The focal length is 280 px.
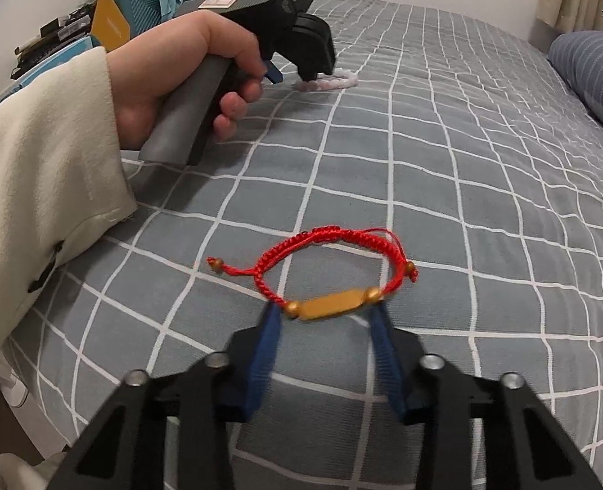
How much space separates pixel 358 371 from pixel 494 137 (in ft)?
0.833

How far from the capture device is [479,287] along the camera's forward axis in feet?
0.405

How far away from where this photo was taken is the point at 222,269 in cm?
13.7

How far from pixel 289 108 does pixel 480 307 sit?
0.710 ft

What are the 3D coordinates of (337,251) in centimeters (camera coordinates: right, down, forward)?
(1.9, 0.3, 14.2)

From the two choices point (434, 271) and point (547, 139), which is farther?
point (547, 139)

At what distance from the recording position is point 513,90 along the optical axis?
354 millimetres

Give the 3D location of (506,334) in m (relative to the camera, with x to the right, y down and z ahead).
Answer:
(0.101, 0.046, 0.105)

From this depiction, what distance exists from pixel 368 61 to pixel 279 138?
0.280m

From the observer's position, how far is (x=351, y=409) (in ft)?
0.303

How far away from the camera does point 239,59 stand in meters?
0.147

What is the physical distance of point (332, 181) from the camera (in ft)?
0.560

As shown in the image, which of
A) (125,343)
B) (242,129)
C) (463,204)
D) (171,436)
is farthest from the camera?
(242,129)

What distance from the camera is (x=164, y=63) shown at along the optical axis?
0.345 ft

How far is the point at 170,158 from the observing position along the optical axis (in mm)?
133

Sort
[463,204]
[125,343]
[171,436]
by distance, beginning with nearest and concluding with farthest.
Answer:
[171,436] < [125,343] < [463,204]

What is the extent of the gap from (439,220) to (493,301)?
59mm

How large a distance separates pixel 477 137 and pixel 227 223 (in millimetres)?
227

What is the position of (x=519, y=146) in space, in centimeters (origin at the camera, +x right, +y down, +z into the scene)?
(21.9, -10.1, 20.4)

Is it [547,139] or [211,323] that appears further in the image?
[547,139]

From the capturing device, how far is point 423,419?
6.1 centimetres

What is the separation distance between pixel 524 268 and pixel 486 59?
686mm

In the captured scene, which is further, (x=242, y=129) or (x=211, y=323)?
(x=242, y=129)
